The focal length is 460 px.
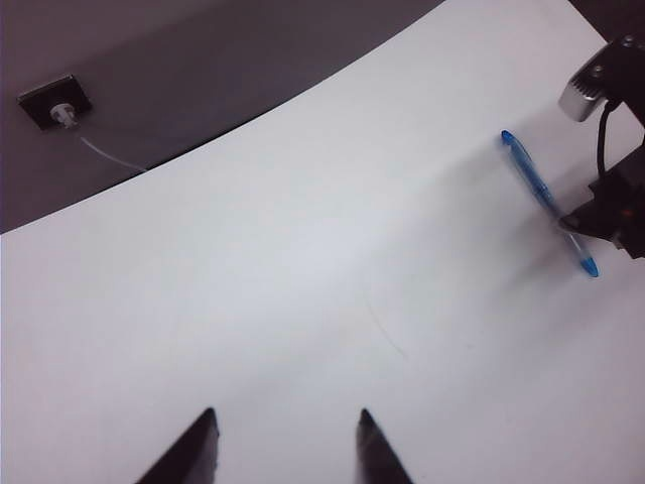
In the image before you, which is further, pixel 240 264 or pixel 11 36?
pixel 11 36

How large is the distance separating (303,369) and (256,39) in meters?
0.693

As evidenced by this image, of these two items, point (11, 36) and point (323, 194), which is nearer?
point (323, 194)

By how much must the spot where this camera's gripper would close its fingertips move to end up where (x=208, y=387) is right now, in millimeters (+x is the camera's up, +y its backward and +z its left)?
(-68, -240, 80)

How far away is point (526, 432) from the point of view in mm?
352

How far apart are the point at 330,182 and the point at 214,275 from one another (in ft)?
0.414

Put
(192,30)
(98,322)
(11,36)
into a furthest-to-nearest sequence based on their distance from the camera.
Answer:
(192,30) > (11,36) > (98,322)

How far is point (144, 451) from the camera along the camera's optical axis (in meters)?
0.318

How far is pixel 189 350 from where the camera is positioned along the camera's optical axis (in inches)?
13.43

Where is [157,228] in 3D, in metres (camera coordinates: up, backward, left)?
(0.012, -0.365, 0.138)

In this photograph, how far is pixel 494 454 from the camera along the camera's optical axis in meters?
0.344

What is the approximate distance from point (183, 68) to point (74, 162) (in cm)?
28.2

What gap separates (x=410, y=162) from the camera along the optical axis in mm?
414

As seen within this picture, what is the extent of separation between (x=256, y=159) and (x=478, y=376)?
0.254 m

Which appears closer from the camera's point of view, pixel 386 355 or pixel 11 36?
pixel 386 355

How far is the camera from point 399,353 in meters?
0.359

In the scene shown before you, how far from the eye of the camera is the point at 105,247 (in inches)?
13.99

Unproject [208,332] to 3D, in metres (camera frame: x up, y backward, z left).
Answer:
(-0.067, -0.347, 0.093)

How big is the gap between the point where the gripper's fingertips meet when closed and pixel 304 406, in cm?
25.8

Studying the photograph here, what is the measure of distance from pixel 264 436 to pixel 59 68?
24.81 inches

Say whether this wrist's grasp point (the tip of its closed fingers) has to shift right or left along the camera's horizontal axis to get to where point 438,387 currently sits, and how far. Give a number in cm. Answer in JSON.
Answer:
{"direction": "right", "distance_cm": 9.3}

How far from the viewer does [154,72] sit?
2.565 feet

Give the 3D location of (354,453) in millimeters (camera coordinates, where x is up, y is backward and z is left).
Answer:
(-153, -334, -17)

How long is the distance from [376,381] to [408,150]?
20.5 cm

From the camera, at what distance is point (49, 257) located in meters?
0.348

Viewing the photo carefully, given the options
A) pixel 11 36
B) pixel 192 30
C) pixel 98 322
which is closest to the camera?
pixel 98 322

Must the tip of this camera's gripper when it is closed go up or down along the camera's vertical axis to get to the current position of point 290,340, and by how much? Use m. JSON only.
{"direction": "down", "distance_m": 0.037}
